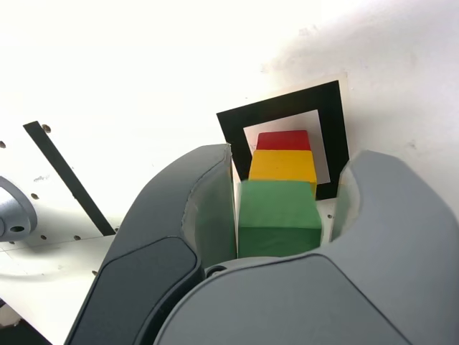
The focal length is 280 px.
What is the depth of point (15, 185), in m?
0.319
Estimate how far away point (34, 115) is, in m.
0.265
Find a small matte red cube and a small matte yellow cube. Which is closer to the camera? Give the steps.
Small matte red cube: pixel (289, 139), depth ~ 21.8 cm
Small matte yellow cube: pixel (271, 164), depth ~ 18.9 cm
Compare the depths: 18.9 < 21.8
Closer: small matte yellow cube
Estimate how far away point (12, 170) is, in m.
0.308
